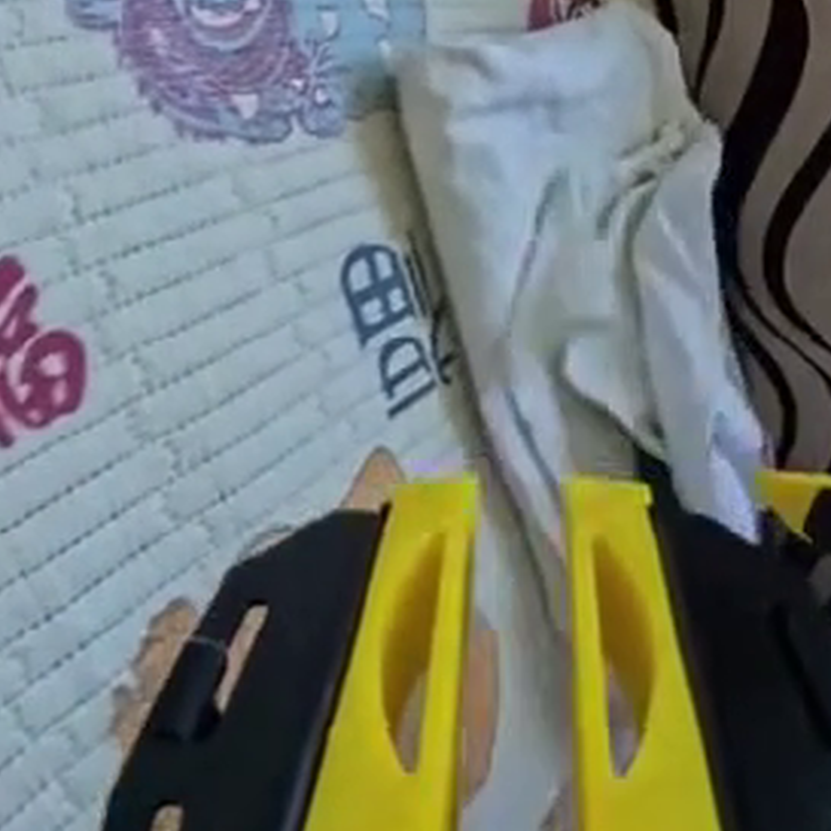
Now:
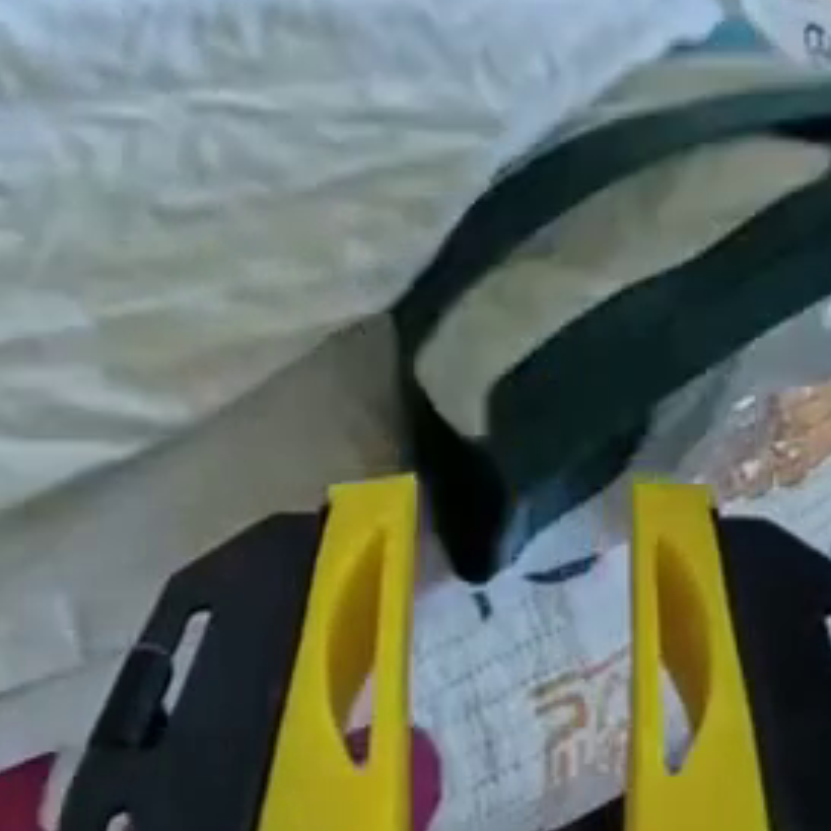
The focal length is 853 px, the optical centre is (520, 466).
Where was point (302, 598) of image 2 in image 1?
moved
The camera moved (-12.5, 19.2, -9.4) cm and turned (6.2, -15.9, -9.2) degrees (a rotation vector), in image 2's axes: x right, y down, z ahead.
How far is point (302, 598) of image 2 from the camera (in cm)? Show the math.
In image 1: it moved, so can't triangulate
Estimated depth ≈ 9.6 cm
